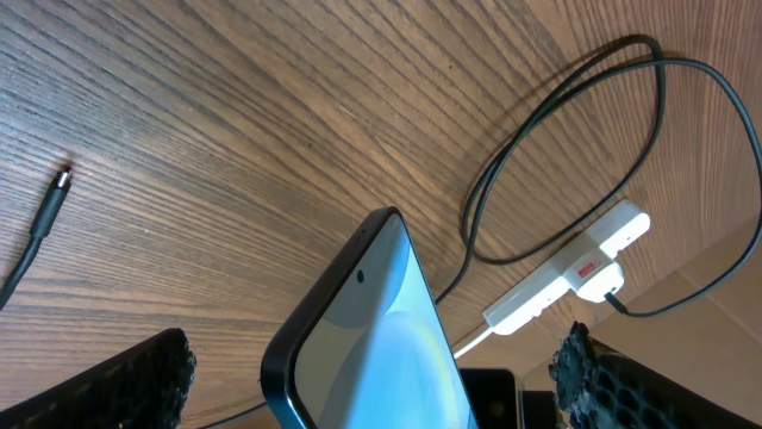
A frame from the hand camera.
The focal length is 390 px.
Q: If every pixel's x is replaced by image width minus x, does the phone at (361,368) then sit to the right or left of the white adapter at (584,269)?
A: right
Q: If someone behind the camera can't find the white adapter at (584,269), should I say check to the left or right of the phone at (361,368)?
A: right
